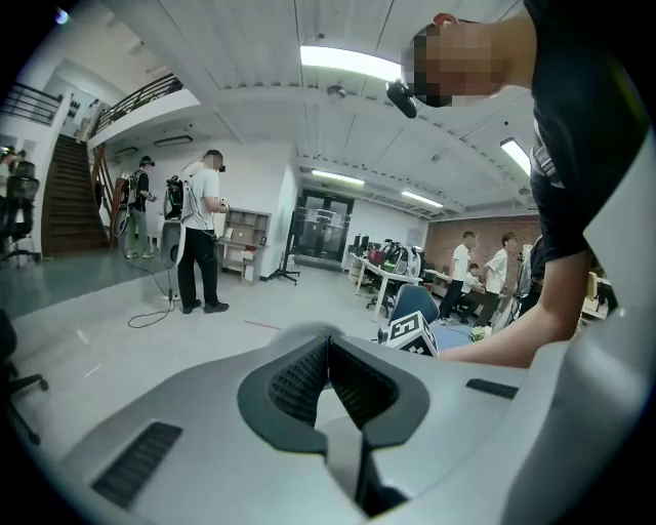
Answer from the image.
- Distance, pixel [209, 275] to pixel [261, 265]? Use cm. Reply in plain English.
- The distance from pixel [209, 275] to pixel [261, 265] is 146 centimeters.
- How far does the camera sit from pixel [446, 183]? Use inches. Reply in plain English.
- Pixel [446, 183] appears at a camera distance of 116 inches.
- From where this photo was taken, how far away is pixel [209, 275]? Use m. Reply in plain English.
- The distance from the camera to pixel [209, 275] is 1.44 meters.
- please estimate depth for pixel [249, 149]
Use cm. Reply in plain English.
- Pixel [249, 149] sits 260 centimeters from the camera.
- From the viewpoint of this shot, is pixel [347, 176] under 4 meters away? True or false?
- true
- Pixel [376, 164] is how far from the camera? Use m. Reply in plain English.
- The distance from the camera to pixel [376, 164] is 3.14 meters.
